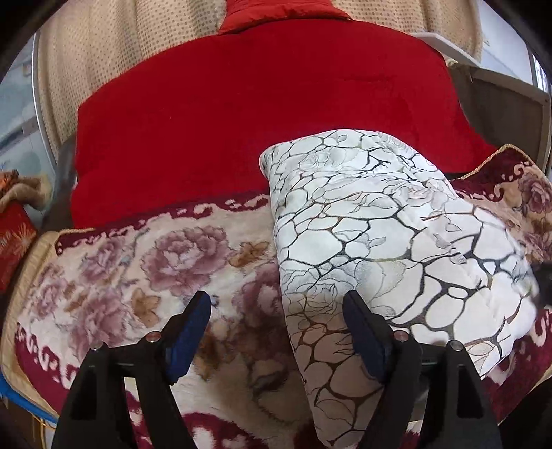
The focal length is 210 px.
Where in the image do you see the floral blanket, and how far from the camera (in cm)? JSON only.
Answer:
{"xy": [138, 269], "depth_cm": 25.6}

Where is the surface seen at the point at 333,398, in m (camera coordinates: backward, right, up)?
(-0.080, 0.029, -0.080)

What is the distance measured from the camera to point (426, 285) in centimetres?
9.7

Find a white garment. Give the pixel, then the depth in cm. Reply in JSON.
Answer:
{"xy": [380, 242], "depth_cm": 12.9}

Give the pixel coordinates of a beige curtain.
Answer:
[114, 52]

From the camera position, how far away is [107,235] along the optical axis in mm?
381

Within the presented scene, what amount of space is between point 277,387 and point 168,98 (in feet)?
2.042

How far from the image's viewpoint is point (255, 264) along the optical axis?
24.8cm

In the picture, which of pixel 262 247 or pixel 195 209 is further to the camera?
pixel 195 209

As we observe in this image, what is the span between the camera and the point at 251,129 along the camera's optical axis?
0.416 m

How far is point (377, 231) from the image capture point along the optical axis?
13.6cm

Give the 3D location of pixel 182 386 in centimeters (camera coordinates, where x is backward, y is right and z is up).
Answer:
(-13.6, -8.0, -12.8)

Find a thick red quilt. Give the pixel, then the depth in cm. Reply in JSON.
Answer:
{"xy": [262, 114], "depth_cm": 41.1}

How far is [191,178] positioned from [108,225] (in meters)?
0.269

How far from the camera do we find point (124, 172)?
17.26 inches

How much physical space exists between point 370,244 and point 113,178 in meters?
0.619

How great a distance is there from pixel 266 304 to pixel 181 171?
0.373m

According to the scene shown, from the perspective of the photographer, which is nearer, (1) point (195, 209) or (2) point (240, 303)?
(2) point (240, 303)

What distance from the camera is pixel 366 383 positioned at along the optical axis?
0.074m

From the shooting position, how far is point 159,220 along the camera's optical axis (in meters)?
0.356

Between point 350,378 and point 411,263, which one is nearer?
point 350,378
